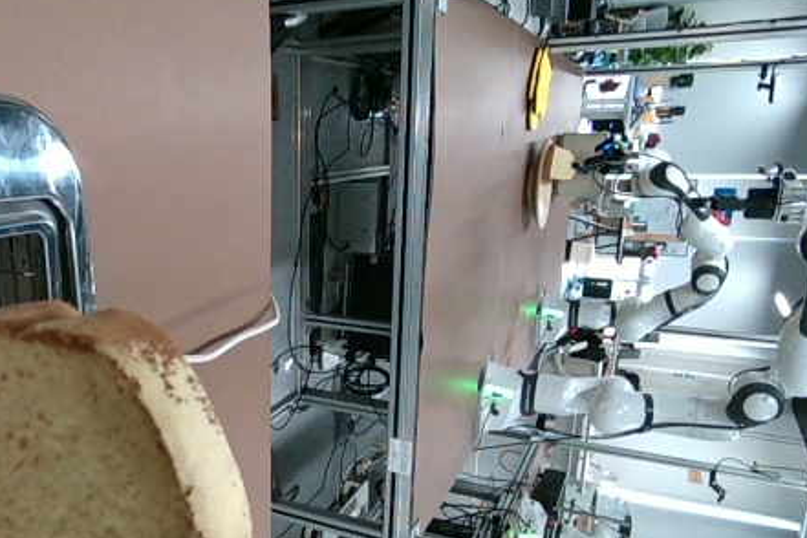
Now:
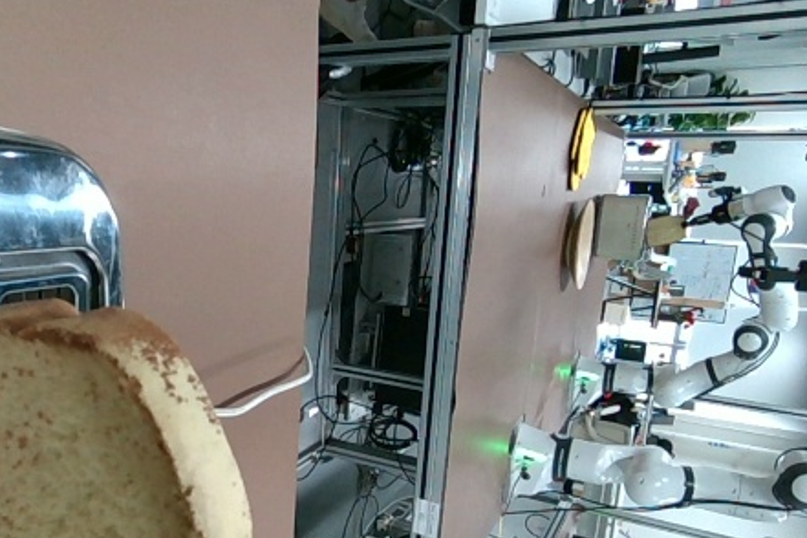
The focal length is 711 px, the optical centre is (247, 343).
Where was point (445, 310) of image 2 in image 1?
[409, 254]
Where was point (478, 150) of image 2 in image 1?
[435, 95]
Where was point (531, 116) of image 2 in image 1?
[487, 57]
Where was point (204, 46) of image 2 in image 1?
[154, 0]
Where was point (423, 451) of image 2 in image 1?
[394, 393]
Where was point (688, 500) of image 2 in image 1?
[649, 425]
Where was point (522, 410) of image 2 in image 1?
[490, 349]
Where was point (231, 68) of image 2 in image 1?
[183, 21]
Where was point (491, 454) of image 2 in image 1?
[461, 393]
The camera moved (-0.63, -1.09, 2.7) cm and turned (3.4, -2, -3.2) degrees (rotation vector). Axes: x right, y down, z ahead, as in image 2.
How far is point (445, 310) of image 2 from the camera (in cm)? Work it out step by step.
Same point in image 1: (409, 254)
Lens distortion: small
Corrected for the turn = (409, 254) rotated by (-3.4, 2, 3.2) degrees = (438, 306)
Parallax in x = 438 − 445 = -7 px, too small to triangulate
Depth ≈ 136.8 cm
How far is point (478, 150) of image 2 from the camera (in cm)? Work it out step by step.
Same point in image 1: (435, 95)
Lens distortion: small
Corrected for the turn = (435, 95) rotated by (-3.4, 2, 3.2) degrees = (470, 151)
Parallax in x = 470 − 478 = -8 px, too small to triangulate
Depth ≈ 129.8 cm
